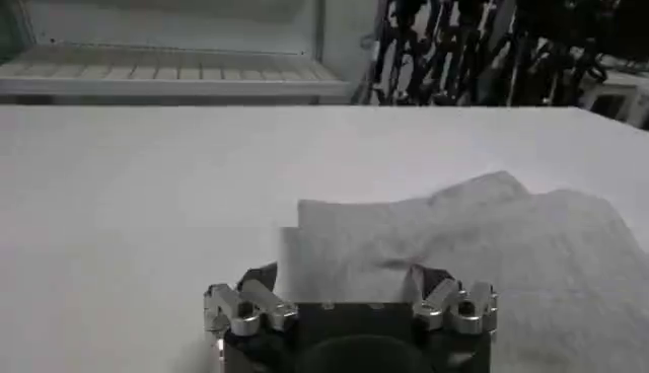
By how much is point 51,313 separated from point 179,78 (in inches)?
32.26

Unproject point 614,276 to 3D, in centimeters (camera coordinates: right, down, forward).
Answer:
(25.8, 7.6, 29.7)

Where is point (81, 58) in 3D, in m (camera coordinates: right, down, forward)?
(-0.691, -0.375, 0.939)

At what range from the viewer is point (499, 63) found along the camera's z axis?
4.737 ft

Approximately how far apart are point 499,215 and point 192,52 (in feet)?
3.731

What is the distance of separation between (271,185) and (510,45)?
1.406m

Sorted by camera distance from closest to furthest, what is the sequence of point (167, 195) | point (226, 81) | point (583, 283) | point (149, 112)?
point (583, 283)
point (167, 195)
point (149, 112)
point (226, 81)

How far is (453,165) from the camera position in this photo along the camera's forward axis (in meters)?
0.463

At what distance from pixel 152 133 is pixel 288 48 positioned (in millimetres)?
943

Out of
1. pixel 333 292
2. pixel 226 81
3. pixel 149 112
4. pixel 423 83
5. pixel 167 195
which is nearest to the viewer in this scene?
pixel 333 292

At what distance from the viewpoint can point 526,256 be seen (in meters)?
0.307

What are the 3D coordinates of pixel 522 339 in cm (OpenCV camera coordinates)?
(13.7, 10.3, 23.1)

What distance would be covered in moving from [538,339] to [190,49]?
1271mm

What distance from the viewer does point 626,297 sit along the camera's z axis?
0.277 meters

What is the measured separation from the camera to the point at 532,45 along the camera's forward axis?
1348 mm

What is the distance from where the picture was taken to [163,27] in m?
1.107

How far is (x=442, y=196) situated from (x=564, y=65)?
1366mm

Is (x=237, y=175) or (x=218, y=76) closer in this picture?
(x=237, y=175)

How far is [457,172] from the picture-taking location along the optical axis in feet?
1.460

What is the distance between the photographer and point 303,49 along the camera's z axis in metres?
1.279

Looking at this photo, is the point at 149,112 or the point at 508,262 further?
the point at 149,112

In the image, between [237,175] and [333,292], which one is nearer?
[333,292]

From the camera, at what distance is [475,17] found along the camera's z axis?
1.201 meters
